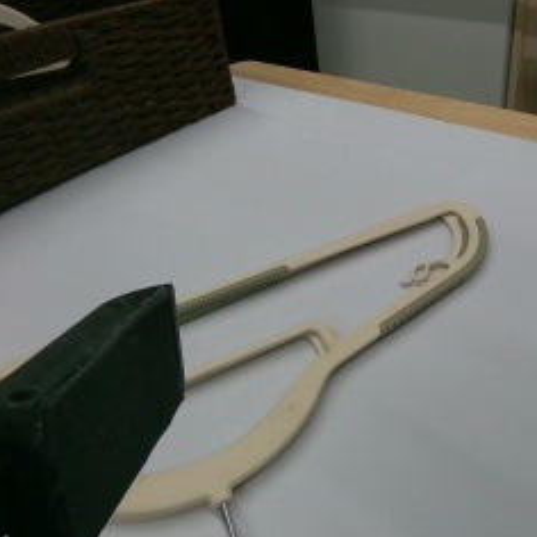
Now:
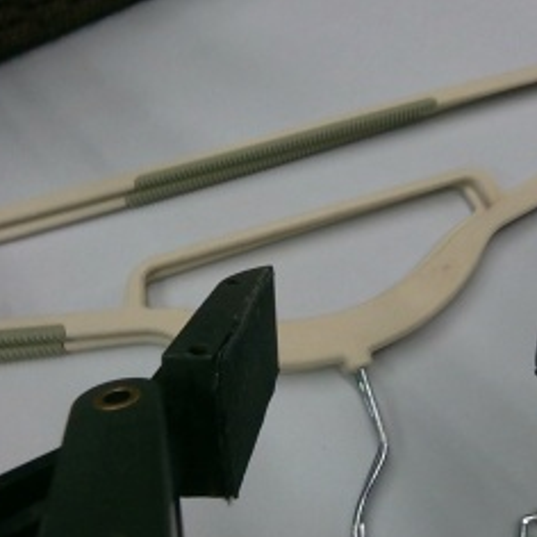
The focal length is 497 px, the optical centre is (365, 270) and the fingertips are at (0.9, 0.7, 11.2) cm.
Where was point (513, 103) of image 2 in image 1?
[350, 261]
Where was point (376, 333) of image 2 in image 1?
[236, 470]
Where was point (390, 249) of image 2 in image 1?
[250, 395]
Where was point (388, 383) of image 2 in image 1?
[247, 513]
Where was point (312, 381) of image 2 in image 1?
[186, 520]
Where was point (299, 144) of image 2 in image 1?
[177, 314]
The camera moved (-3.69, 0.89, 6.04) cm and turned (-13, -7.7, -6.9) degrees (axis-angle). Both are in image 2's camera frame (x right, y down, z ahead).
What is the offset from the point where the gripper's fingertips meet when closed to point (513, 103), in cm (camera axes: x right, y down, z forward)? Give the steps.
Same point in image 1: (350, 261)
Lens distortion: small
Without the rotation = (350, 261) rotated by (13, 7.7, 6.9) degrees = (426, 148)
Shift in x = 426 - 513 = -87 px
Pixels from centre = 426 - 365 = 61 px
Depth = (focal length * move right - pixels from centre * move ahead) / shift = (497 * (-3.69) - 61 * 6.04) / (-87) = (-1833.93 - 368.44) / (-87) = -2202.37 / (-87) = 25.3 cm
Right of the camera = (x - centre x) * depth / focal length = (513 - 365) * 25.3 / 497 = 7.5 cm
Down from the camera = (y - centre y) * depth / focal length = (103 - 270) * 25.3 / 497 = -8.5 cm
Offset = (right, down, depth) - fingertips = (7.5, -8.5, 25.3) - (0.9, 0.7, 11.2) = (6.6, -9.2, 14.1) cm
Would closing now pinch that exact spot? no
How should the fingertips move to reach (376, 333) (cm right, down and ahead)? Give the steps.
Same point in image 1: (236, 470)
Lens distortion: small
Without the rotation = (236, 470) rotated by (13, 7.7, 6.9) degrees = (296, 333)
Shift in x = 296 - 376 = -80 px
Pixels from centre = 296 - 365 = -69 px
Depth = (focal length * move right - pixels from centre * move ahead) / shift = (497 * (-3.69) - (-69) * 6.04) / (-80) = (-1833.93 - (-416.76)) / (-80) = -1417.17 / (-80) = 17.7 cm
Right of the camera = (x - centre x) * depth / focal length = (376 - 365) * 17.7 / 497 = 0.4 cm
Down from the camera = (y - centre y) * depth / focal length = (333 - 270) * 17.7 / 497 = 2.2 cm
Offset = (right, down, depth) - fingertips = (0.4, 2.2, 17.7) - (0.9, 0.7, 11.2) = (-0.5, 1.5, 6.5) cm
Would closing now pinch that exact spot? no
